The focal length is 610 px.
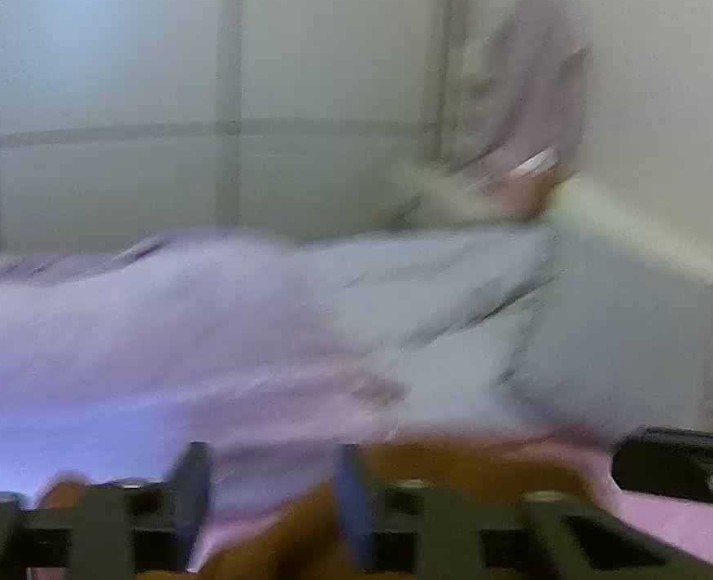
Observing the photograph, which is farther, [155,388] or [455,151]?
[455,151]

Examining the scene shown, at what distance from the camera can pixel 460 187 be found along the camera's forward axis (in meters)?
2.04

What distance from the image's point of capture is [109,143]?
201.8 centimetres

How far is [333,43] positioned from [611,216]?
1.22 metres

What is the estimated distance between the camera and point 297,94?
2.16m

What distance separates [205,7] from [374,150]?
84.3 centimetres

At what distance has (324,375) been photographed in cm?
75.6

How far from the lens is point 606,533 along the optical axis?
0.08 metres

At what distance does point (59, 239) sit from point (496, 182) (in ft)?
5.18

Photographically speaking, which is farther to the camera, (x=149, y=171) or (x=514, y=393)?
(x=149, y=171)

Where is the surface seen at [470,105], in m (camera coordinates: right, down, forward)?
(0.441, -0.698, 2.218)

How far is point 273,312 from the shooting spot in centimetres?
83.1

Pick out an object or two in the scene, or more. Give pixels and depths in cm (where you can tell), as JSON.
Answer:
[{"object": "grey knitted pillow", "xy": [628, 338], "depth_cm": 97.1}, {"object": "pale lilac garment", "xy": [99, 347], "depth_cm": 70.2}, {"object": "rust-brown cloth garment", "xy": [294, 565]}]

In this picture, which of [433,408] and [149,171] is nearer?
[433,408]

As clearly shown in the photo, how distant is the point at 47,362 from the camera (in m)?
0.67

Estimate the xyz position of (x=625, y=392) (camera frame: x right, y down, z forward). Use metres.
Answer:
(0.454, 0.163, 0.938)

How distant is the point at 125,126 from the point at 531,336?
163.3 centimetres

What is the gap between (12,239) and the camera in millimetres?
2024
